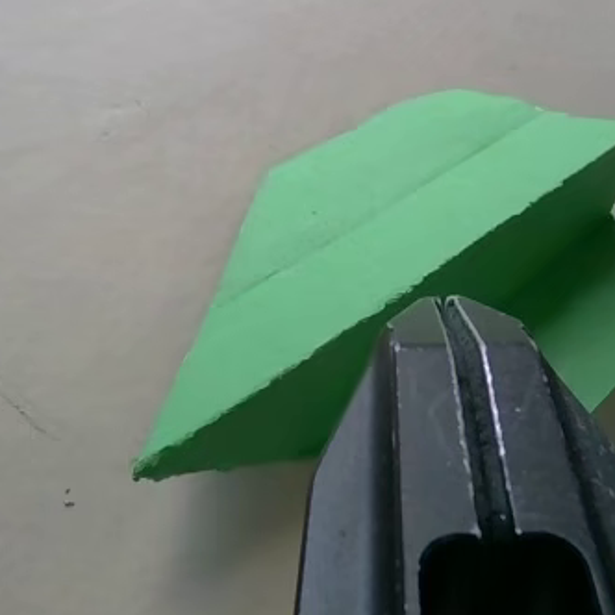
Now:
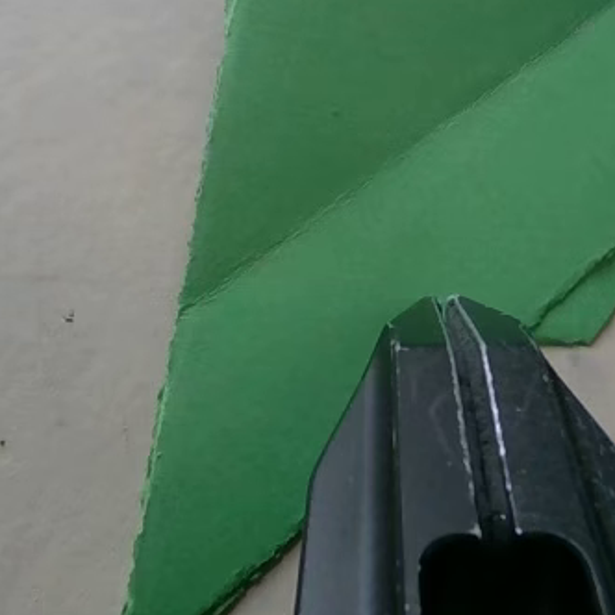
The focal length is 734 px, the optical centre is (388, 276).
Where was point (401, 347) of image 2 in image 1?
on the gripper
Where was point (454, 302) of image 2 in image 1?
on the gripper
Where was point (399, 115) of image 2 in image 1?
hidden
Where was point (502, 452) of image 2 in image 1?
on the gripper
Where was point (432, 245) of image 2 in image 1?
hidden
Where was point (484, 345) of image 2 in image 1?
on the gripper
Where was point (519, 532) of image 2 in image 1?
on the gripper
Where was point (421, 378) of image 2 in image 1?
on the gripper
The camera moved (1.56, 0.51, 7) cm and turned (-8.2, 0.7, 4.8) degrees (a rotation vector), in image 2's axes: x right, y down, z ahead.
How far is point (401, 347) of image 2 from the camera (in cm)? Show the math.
Same point in image 1: it moves with the camera, so can't triangulate
Estimated depth ≈ 7.9 cm
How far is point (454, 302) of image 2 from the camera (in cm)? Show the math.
Same point in image 1: it moves with the camera, so can't triangulate
Estimated depth ≈ 9.3 cm
